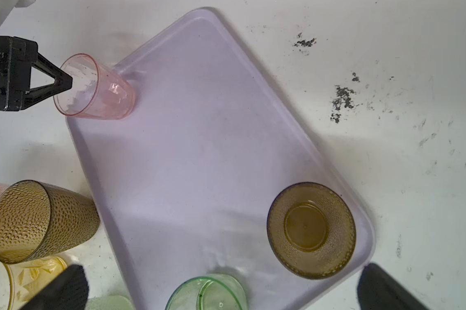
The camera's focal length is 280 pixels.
(1) In the camera image, which side of the frosted tumbler at (99, 97) is the hand on: right or left?
A. left
B. right
Solution: B
(2) Assuming the frosted tumbler at (99, 97) stays put, should the pale lilac tray at (190, 167) be carried down or up in the picture to reach it?
A. up
B. down
Solution: A
(3) Alignment check: must the pale lilac tray at (190, 167) move left or right in the picture to be in line with the fixed gripper?
A. right
B. left
Solution: A
(4) For the dimpled translucent brown tumbler at (23, 237), the stationary target, which direction must the pale lilac tray at (190, 167) be moved horizontally in the image?
A. right
B. left
Solution: B
(5) In the photo, compared with the dimpled translucent brown tumbler at (23, 237), is the frosted tumbler at (99, 97) down or up?
A. down
B. up
Solution: B
